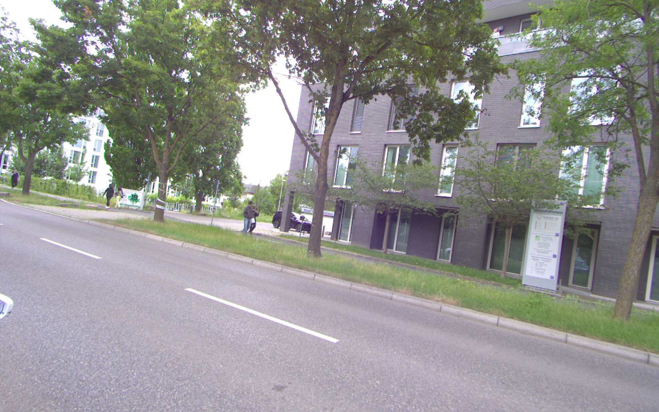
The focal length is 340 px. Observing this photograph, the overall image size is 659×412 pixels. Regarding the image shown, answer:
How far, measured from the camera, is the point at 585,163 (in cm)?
1471

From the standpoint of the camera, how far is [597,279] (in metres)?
13.9

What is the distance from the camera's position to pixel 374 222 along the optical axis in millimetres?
20337

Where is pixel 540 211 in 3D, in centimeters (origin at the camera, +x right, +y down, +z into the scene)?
(728, -13, 1177)

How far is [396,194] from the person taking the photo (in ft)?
53.0

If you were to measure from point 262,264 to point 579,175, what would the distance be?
12339mm

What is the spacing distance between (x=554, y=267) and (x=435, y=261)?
16.4 ft

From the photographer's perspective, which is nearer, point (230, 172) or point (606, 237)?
point (606, 237)

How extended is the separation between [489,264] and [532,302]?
11706mm

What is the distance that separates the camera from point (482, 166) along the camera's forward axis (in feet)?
46.9

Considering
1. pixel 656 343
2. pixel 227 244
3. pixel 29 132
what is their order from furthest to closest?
pixel 29 132 → pixel 227 244 → pixel 656 343

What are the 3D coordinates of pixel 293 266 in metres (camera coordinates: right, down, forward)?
(-0.96, 1.27, 8.68)

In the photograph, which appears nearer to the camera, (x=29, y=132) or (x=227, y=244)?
(x=227, y=244)

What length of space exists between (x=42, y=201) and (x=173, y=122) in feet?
35.5

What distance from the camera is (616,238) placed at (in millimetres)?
13673

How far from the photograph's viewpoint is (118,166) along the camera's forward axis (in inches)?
1118

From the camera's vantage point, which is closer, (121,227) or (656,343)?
(656,343)

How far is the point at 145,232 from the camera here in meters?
12.1

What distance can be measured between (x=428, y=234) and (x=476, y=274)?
22.6 ft

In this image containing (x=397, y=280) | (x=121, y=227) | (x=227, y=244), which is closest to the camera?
(x=397, y=280)

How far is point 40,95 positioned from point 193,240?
8413 mm

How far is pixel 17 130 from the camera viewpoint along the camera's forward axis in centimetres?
2324

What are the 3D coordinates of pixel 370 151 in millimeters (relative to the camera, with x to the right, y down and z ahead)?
(2447, -3770, 20810)
